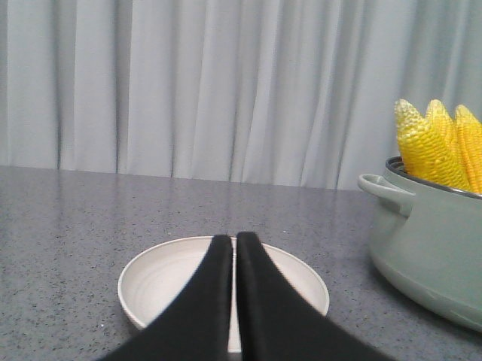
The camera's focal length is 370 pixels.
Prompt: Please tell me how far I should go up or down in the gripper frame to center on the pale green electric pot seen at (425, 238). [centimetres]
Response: down: 12.1 cm

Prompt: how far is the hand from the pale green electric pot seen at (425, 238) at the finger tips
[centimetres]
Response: 29.5 cm

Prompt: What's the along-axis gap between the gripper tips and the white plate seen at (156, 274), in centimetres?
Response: 20.7 cm

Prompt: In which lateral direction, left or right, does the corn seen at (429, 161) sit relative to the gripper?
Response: right

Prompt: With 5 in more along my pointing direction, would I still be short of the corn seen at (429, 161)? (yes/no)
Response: yes

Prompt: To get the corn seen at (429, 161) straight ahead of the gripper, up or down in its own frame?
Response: down

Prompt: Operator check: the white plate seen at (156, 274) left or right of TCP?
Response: left

